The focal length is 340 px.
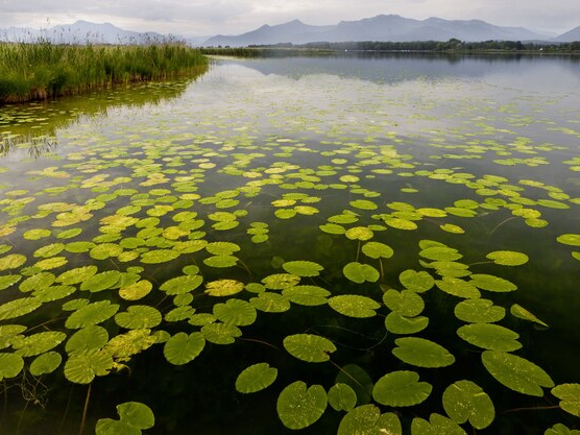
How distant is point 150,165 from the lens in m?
4.66

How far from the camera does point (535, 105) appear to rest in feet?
31.0

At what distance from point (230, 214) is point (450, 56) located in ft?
197

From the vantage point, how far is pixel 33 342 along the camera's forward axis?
176 cm

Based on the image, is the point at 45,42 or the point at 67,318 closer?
the point at 67,318

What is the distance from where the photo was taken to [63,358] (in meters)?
1.69

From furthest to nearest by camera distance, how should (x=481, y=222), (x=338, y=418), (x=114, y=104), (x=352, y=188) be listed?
(x=114, y=104) → (x=352, y=188) → (x=481, y=222) → (x=338, y=418)

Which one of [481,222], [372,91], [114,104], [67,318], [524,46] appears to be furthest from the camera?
[524,46]

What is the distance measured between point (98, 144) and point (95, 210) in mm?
2920

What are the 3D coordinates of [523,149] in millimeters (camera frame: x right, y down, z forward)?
(3627, -1054, 5296)

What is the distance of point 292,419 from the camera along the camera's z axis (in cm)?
136

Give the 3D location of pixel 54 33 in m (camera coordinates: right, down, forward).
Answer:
(-8.09, -6.32, 12.03)

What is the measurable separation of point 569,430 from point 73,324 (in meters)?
2.32

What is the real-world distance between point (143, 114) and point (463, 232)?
7.90 m

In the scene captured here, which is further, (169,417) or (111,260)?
(111,260)

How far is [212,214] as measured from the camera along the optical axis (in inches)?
127

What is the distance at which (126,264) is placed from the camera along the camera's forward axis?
2.45 metres

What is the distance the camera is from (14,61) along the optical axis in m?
9.34

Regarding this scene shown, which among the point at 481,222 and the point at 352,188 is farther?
the point at 352,188

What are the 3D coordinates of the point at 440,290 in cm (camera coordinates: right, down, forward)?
(94, 46, 214)

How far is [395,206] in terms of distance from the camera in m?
3.39

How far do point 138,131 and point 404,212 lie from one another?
5.46m

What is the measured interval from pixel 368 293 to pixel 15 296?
216 centimetres
